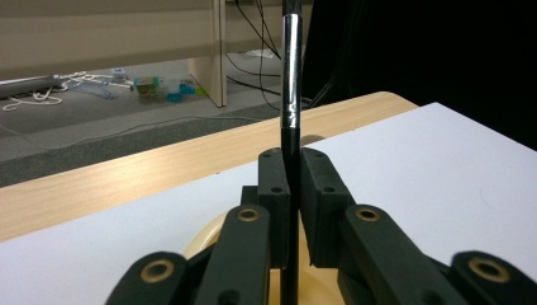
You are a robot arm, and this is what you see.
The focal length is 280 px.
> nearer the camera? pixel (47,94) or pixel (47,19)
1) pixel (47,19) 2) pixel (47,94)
1
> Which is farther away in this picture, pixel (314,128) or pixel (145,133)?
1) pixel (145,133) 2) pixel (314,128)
1
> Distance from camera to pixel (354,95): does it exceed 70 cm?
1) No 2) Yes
2
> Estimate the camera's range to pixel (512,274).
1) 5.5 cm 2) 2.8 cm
1
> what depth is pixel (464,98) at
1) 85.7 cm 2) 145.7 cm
1
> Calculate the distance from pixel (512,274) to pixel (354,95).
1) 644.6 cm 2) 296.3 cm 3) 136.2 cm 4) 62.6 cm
3
